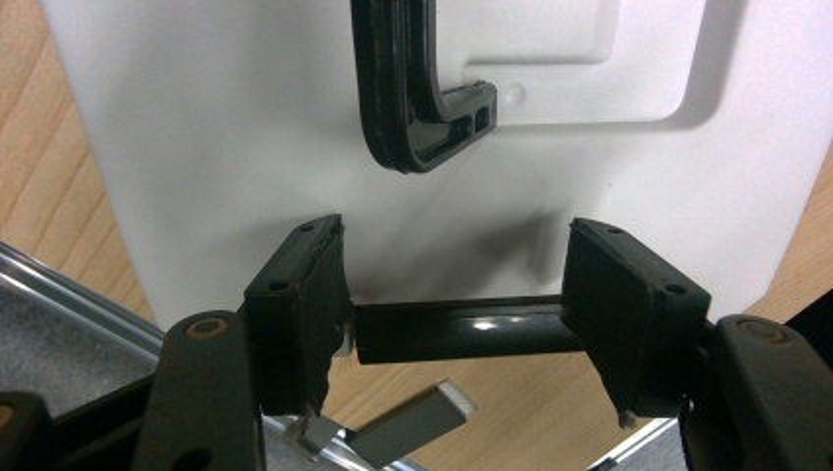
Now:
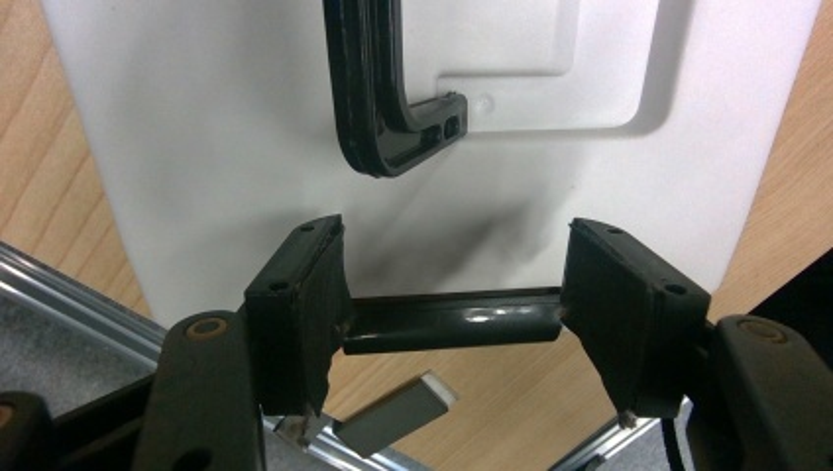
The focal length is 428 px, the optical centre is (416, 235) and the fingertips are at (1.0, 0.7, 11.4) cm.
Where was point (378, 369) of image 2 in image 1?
[393, 377]
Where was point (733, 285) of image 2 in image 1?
[773, 292]
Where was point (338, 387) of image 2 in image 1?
[351, 395]
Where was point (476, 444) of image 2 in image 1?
[494, 456]
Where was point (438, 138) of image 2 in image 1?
[469, 130]
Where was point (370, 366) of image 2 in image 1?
[384, 373]
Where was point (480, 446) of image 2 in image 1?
[498, 458]
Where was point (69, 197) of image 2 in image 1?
[70, 195]
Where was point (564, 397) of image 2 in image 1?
[587, 408]
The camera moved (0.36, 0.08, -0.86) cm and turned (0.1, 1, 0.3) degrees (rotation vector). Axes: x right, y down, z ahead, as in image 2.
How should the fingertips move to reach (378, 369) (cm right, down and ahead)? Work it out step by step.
In image 1: (393, 377)
Lens distortion: small
Without the rotation = (393, 377) rotated by (-0.1, -1, -0.3) degrees = (386, 378)
Parallax in y = 378 - 369 = 9 px, too small to triangulate
Depth by eye ≈ 16.5 cm
Right of the camera = (x - centre x) × depth / focal length = (378 - 416) × 16.5 / 428 = -1.5 cm
Down from the camera = (y - centre y) × depth / focal length = (369 - 235) × 16.5 / 428 = 5.2 cm
From the fingertips = (right, down, depth) - fingertips = (-1.5, 5.2, 16.5) - (1.0, 0.7, 11.4) = (-2.5, 4.5, 5.1) cm
Between the fingers? no
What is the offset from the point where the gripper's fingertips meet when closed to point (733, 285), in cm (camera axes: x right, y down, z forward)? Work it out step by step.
In image 1: (773, 292)
Lens distortion: small
Without the rotation = (773, 292) rotated by (-0.1, -1, -0.3) degrees = (761, 290)
Parallax in x = 761 - 733 = 28 px
Pixels from centre = 761 - 416 = 345 px
Depth = (focal length × move right - pixels from centre × move ahead) / parallax = (428 × 0.36 - 345 × (-0.86)) / 28 = (154.08 - (-296.7)) / 28 = 450.78 / 28 = 16.1 cm
Right of the camera ≈ 12.1 cm
Down from the camera ≈ 1.9 cm
From the fingertips = (right, down, depth) - fingertips = (12.1, 1.9, 16.1) - (1.0, 0.7, 11.4) = (11.1, 1.2, 4.7) cm
Between the fingers? no
